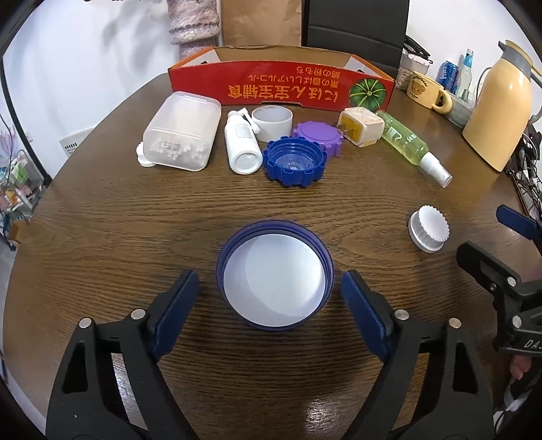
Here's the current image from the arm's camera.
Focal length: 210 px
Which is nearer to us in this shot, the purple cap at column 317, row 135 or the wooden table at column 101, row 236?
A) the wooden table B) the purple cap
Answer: A) the wooden table
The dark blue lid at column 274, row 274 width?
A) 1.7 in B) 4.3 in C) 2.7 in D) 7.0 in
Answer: C) 2.7 in
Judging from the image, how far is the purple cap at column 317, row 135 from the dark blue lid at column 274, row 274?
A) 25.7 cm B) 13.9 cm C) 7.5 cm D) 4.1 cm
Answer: B) 13.9 cm
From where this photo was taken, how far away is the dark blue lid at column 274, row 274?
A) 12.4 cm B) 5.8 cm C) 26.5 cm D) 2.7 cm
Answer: A) 12.4 cm
